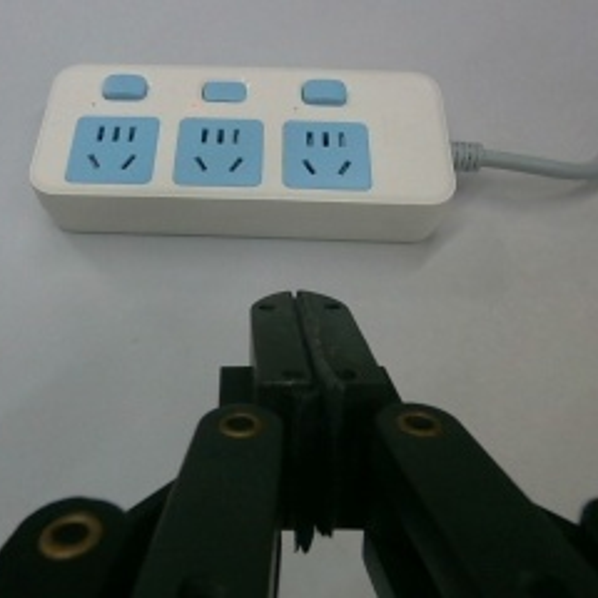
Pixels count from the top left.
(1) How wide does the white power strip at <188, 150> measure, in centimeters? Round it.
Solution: 7
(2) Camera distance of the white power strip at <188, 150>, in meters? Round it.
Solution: 0.22
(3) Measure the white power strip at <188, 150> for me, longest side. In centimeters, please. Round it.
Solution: 17
